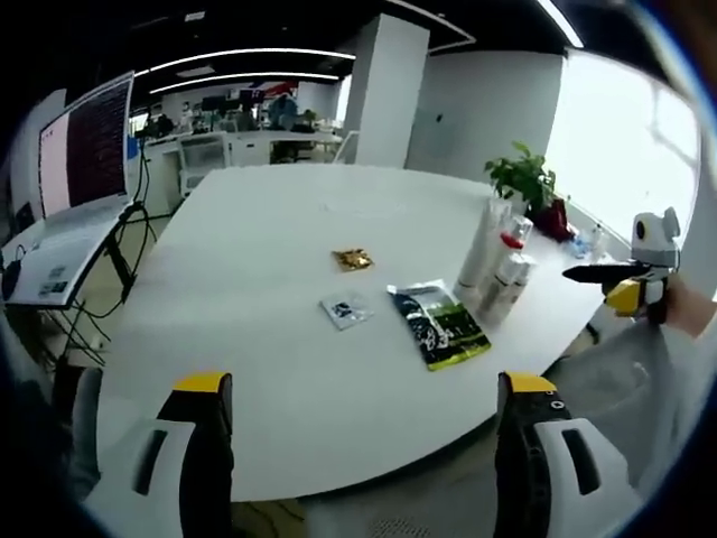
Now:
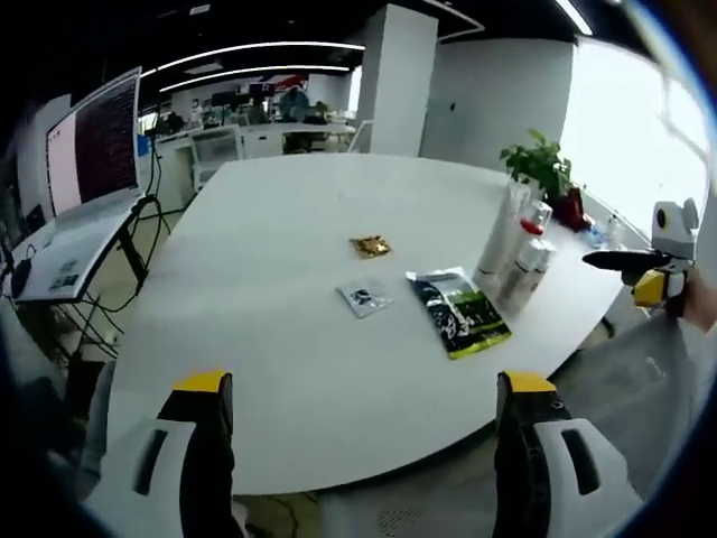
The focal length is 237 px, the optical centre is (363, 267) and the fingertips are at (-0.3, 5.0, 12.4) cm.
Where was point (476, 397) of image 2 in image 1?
[458, 407]
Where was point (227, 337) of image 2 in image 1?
[214, 346]
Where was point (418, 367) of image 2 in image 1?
[398, 378]
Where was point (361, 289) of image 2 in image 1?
[342, 302]
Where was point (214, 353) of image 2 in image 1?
[201, 361]
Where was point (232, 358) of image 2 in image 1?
[220, 365]
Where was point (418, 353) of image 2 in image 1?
[398, 365]
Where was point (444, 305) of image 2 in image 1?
[423, 318]
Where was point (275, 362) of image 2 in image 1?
[260, 371]
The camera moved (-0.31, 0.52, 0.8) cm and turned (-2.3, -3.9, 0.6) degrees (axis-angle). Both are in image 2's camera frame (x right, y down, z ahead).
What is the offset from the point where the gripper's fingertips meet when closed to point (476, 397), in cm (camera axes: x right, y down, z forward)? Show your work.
Match in image 1: (458, 407)
Lens distortion: too large to triangulate
Depth by eye ≈ 21.8 cm
Right of the camera ≈ 13.0 cm
Down from the camera ≈ 14.8 cm
From the fingertips = (right, down, depth) − fingertips = (13.0, 14.8, 21.8) − (-0.3, 5.0, 12.4) = (13.3, 9.8, 9.4) cm
Between the fingers? no
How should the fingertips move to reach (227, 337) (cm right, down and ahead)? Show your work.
Match in image 1: (214, 346)
Lens distortion: too large to triangulate
Depth by eye ≈ 24.9 cm
Right of the camera ≈ -16.7 cm
Down from the camera ≈ 8.6 cm
From the fingertips = (right, down, depth) − fingertips = (-16.7, 8.6, 24.9) − (-0.3, 5.0, 12.4) = (-16.4, 3.6, 12.5) cm
Between the fingers? no
